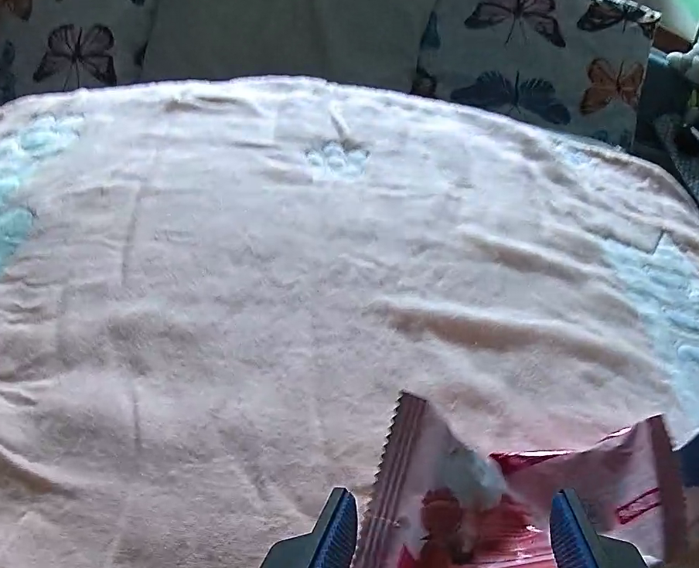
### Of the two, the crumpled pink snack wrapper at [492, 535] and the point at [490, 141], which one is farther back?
The point at [490, 141]

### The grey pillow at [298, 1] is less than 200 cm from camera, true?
Yes

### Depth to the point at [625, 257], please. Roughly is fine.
28 cm

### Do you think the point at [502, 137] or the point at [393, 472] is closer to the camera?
The point at [393, 472]

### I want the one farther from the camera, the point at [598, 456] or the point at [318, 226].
The point at [318, 226]

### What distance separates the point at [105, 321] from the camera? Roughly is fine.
20 cm

